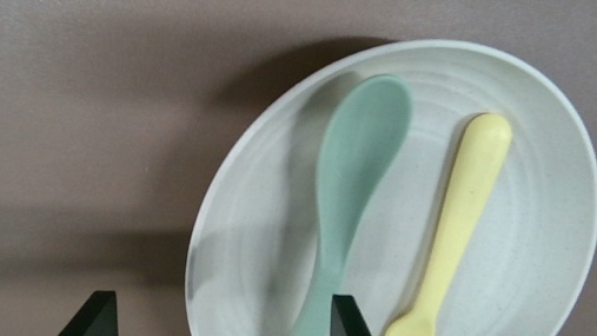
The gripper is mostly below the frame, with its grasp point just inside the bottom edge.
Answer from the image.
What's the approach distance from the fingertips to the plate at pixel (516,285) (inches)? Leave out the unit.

3.1

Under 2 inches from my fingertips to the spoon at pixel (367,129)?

No

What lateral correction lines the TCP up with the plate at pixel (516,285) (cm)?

15.2 right

